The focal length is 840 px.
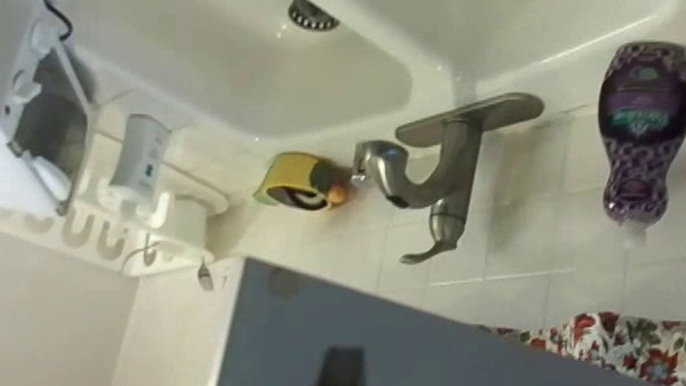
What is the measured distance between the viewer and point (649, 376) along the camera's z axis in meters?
0.822

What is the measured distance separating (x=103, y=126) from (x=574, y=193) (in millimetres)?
857

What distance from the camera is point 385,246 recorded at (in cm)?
135.0

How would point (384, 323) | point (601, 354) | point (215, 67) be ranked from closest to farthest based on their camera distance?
point (384, 323)
point (601, 354)
point (215, 67)

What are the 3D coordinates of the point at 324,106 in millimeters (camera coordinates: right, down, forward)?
(-28, -140, 1412)

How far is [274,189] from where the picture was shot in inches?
59.49

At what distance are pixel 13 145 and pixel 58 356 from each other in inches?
31.53

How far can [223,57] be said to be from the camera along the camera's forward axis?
1469mm

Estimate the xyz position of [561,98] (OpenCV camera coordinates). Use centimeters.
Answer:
(29.9, -12.9, 113.6)

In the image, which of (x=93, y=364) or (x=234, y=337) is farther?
(x=93, y=364)

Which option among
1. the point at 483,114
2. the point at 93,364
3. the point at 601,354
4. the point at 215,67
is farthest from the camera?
the point at 93,364

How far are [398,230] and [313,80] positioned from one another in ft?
0.995

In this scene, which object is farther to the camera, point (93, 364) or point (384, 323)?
point (93, 364)

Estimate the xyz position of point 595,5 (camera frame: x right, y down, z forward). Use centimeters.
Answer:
(30.9, -23.0, 102.8)

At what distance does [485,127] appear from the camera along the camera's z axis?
124.6cm

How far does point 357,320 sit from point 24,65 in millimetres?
908

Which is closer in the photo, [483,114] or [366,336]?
[366,336]

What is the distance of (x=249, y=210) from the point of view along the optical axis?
5.631ft

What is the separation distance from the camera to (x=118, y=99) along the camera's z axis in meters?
1.481

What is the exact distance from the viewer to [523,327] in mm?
1058

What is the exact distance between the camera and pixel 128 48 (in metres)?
1.366

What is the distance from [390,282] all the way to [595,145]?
390 mm

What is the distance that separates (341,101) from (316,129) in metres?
0.065
